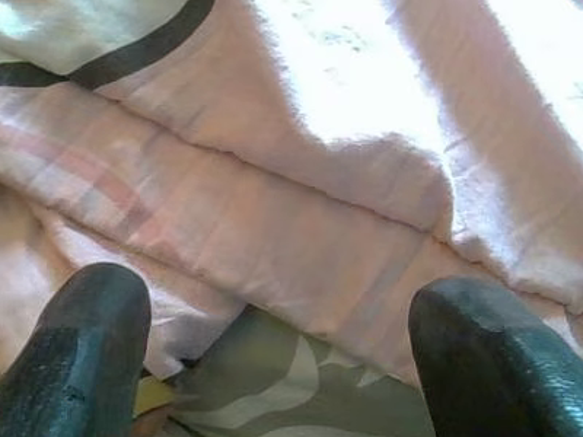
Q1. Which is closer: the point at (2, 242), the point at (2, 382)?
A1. point at (2, 382)

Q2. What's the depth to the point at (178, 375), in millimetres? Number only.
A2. 230

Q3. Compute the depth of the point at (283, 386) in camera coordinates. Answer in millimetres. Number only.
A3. 256

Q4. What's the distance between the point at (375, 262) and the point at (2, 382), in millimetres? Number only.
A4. 172

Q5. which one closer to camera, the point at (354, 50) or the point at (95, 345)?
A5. point at (95, 345)

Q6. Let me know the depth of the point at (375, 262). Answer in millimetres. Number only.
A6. 223

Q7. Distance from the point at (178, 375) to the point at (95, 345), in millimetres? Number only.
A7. 170

